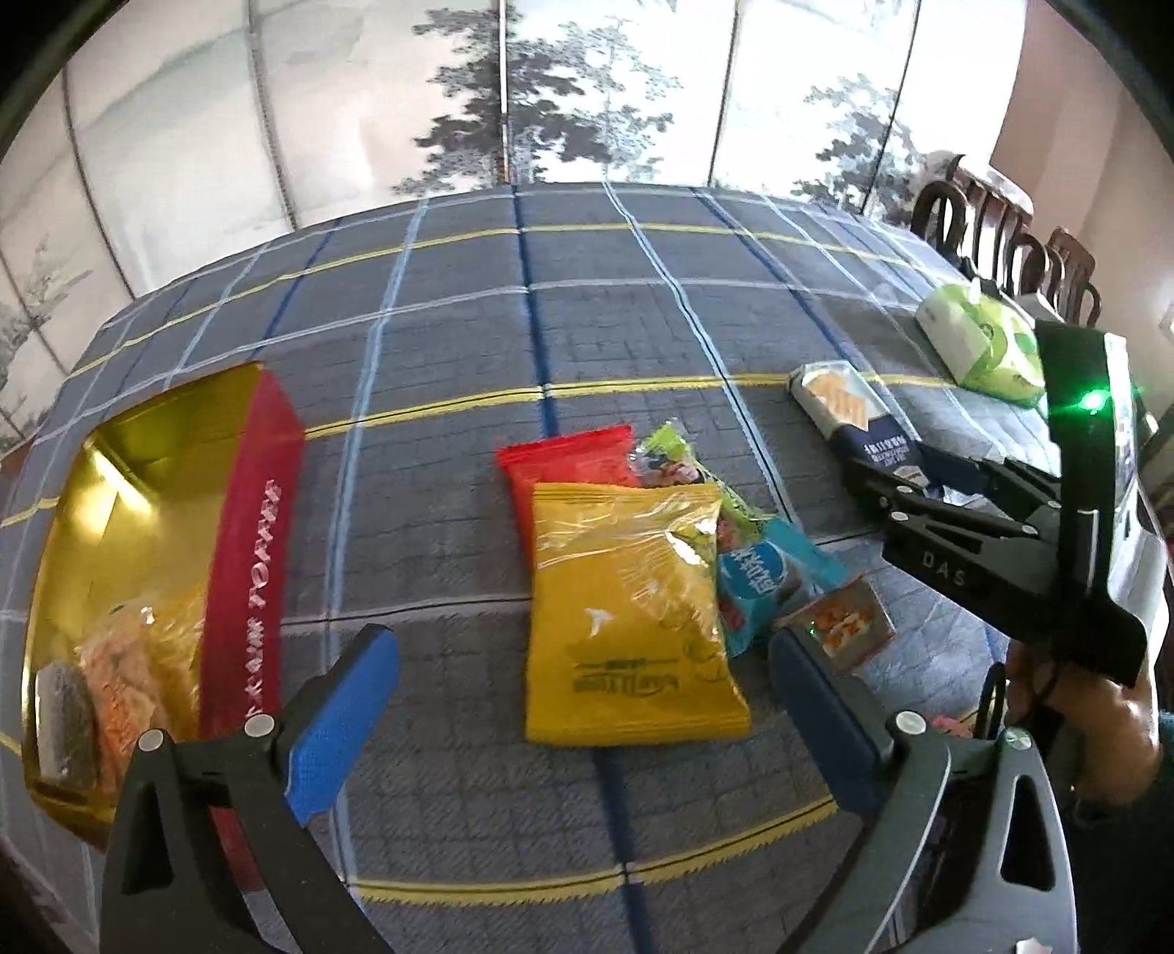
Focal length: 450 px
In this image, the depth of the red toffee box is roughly 13.9 centimeters.
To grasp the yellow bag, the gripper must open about 6.2 centimeters.
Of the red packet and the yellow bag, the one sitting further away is the red packet.
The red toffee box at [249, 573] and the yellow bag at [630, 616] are 14.6 centimeters apart.
